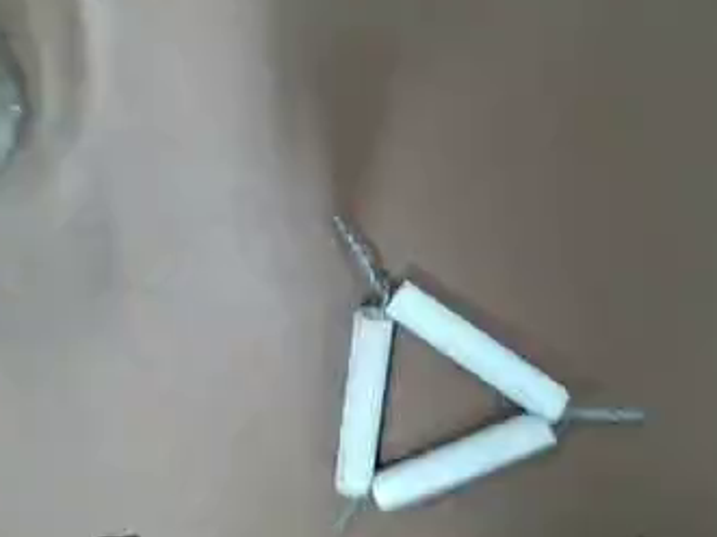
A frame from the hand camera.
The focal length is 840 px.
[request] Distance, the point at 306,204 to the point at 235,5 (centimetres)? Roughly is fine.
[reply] 5 cm
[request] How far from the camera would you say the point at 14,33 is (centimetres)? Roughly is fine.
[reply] 22 cm
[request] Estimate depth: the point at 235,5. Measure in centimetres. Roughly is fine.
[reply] 21 cm
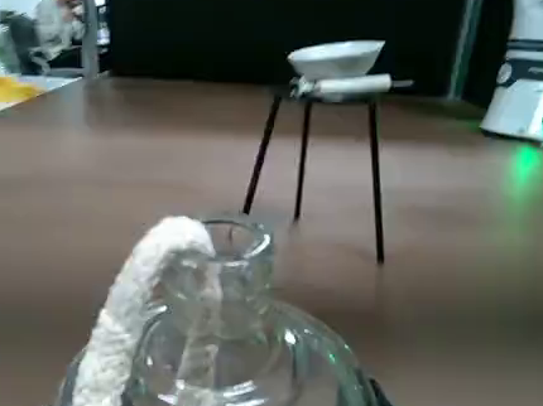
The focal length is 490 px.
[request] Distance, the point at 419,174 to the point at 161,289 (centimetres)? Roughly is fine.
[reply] 60 cm
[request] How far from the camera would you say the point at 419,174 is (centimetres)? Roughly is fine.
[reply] 67 cm
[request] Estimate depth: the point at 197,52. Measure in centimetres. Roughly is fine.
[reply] 149 cm
